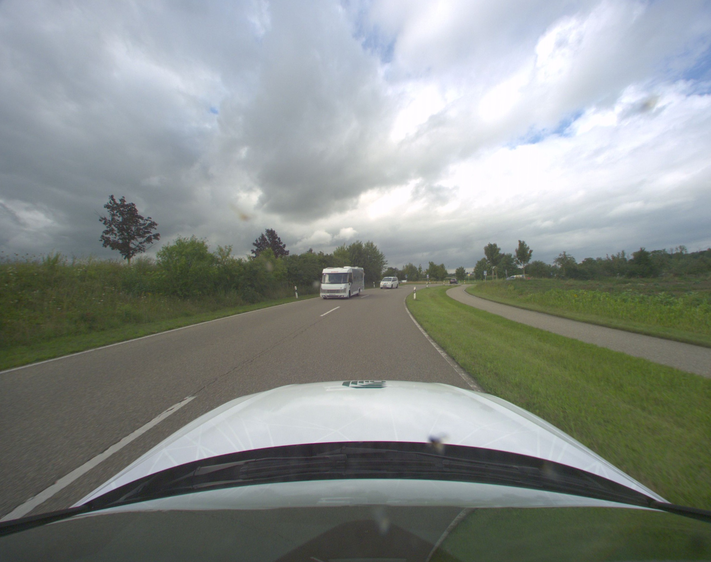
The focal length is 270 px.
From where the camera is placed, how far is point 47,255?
10.5 m

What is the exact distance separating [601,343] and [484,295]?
60.5 feet

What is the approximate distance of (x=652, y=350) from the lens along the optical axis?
19.1 ft

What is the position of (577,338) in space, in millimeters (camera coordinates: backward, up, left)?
(-6693, -1461, -5445)

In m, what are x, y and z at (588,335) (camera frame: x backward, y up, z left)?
(-7.42, -1.54, -6.35)

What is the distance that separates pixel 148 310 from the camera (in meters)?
10.4

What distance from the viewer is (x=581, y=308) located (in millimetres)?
11899

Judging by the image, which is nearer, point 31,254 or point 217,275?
point 31,254

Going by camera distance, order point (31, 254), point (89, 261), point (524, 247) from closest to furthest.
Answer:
1. point (31, 254)
2. point (89, 261)
3. point (524, 247)

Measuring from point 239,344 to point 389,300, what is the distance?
1422cm

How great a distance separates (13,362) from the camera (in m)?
4.79

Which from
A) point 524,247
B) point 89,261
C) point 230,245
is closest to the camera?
point 89,261

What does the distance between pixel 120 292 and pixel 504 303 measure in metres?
20.5

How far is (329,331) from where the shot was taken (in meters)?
7.86

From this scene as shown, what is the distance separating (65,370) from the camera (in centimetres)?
453

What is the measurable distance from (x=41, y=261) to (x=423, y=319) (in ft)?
54.9

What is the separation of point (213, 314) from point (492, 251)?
4552 centimetres

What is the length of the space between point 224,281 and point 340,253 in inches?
1147

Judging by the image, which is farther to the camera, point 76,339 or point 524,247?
point 524,247

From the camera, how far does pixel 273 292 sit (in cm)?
2149

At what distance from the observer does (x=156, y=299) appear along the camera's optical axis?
11.9 m

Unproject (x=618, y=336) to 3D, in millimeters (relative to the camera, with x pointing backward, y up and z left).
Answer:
(-7259, -1538, -7040)

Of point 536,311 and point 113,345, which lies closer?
point 113,345
